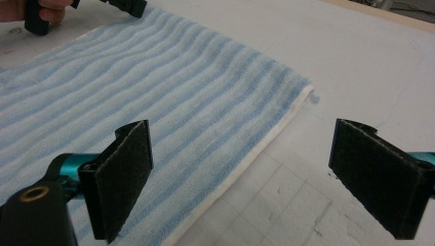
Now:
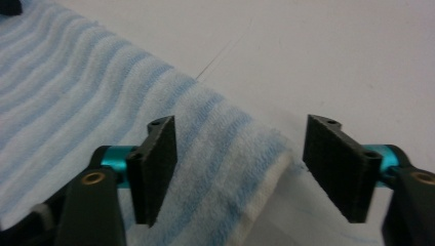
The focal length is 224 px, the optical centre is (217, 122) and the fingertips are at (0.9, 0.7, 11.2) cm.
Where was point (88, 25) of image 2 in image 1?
[193, 22]
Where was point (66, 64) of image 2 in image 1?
[178, 41]
